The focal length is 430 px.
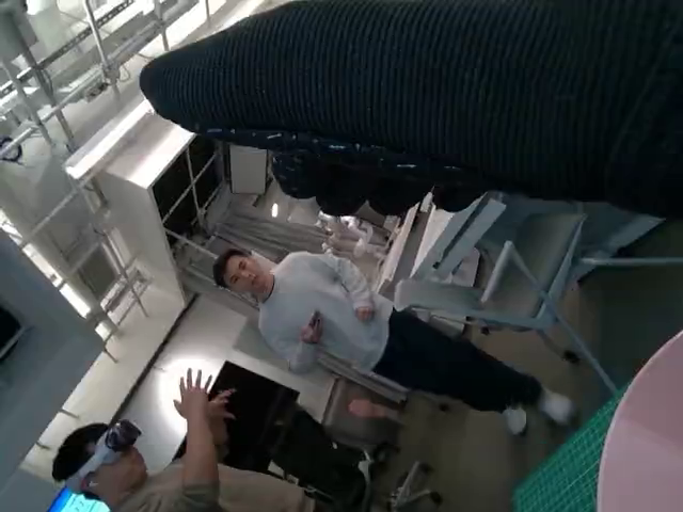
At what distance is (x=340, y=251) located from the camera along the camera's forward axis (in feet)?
14.176

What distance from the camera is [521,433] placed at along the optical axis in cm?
187.1

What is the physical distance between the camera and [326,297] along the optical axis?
5.849 ft

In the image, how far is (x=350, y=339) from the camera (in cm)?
175.9

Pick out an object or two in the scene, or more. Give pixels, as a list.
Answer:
- glove [447, 96]
